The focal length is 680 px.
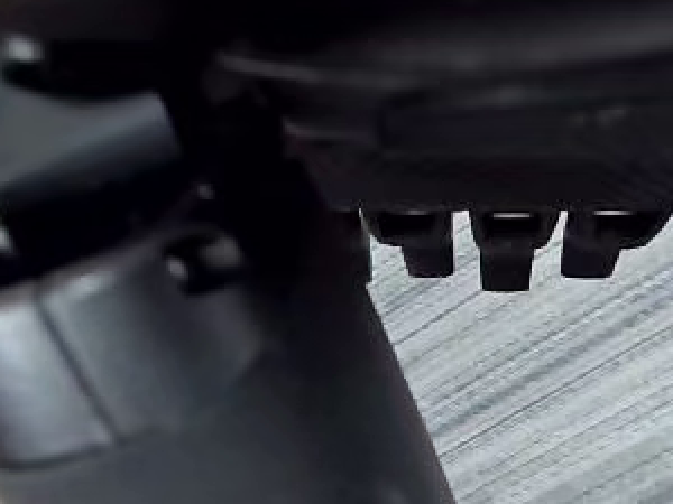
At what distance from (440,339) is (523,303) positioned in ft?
0.278

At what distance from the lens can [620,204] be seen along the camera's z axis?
0.075 meters

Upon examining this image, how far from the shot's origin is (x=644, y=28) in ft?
0.161

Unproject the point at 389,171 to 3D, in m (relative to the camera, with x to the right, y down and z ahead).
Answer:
(0.005, -0.008, 0.070)

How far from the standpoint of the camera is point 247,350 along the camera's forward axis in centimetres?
5.9

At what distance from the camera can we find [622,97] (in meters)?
0.055

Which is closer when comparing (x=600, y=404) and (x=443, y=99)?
(x=443, y=99)

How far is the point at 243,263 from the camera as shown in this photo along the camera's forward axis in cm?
5.9

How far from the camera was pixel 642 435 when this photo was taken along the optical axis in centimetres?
52.0

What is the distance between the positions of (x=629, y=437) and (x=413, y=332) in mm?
220

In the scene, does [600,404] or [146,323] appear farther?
[600,404]

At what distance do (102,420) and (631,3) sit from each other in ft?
0.165

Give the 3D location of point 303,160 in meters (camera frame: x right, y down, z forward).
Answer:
(-0.003, -0.008, 0.068)

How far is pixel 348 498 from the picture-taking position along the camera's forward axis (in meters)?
0.063

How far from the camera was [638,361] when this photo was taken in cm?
53.8

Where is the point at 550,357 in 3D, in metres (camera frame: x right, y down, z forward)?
(0.187, 0.090, 0.572)

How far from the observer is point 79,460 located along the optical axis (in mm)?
57

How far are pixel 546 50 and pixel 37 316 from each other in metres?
0.043

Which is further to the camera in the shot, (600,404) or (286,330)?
(600,404)
